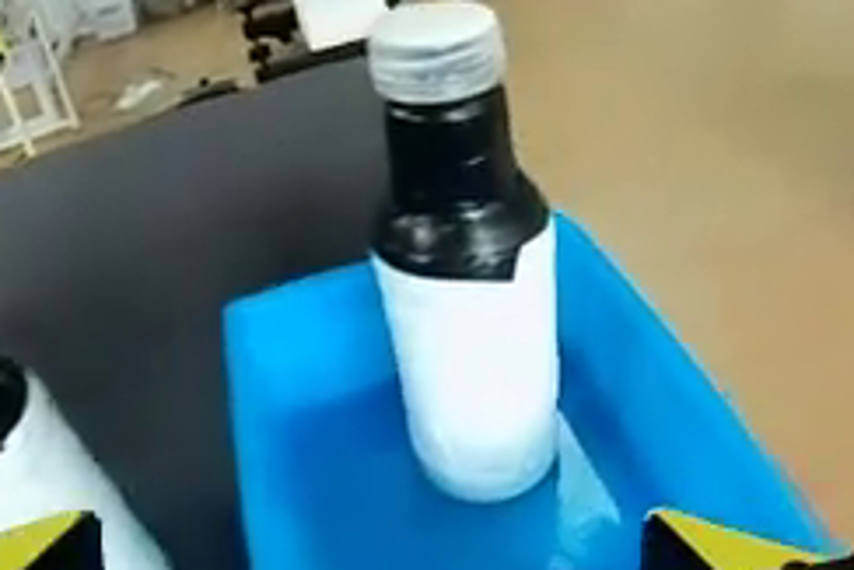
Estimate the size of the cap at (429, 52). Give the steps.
True span ~ 3.9 cm
Edges: (369, 52), (502, 52)
Apparent span = 502 - 369 = 133 px
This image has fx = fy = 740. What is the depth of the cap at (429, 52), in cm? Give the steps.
Distance from the camera = focal length * true span / apparent span = 740 * 3.9 / 133 = 21.7 cm
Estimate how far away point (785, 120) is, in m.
2.00
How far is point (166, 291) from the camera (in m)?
0.47
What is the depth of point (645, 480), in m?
0.30
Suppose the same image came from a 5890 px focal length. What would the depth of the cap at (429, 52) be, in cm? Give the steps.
Distance from the camera = focal length * true span / apparent span = 5890 * 3.9 / 133 = 172.7 cm
